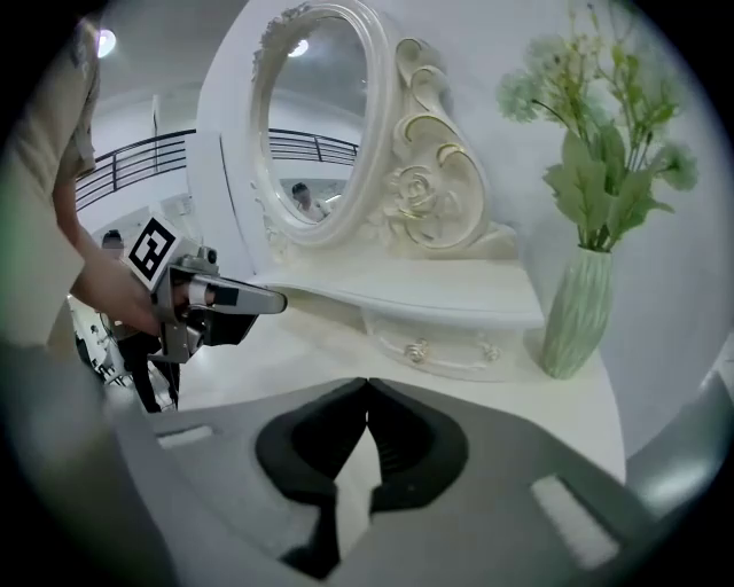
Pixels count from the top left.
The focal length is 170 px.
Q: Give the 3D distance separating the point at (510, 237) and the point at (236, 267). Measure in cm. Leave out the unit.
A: 136.3
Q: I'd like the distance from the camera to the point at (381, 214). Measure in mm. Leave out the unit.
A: 271
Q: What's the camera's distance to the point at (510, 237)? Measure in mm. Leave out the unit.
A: 173
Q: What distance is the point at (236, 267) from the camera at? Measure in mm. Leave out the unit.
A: 1008
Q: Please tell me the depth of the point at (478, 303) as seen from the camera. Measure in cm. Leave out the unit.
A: 12.0
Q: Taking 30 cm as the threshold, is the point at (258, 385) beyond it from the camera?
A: no
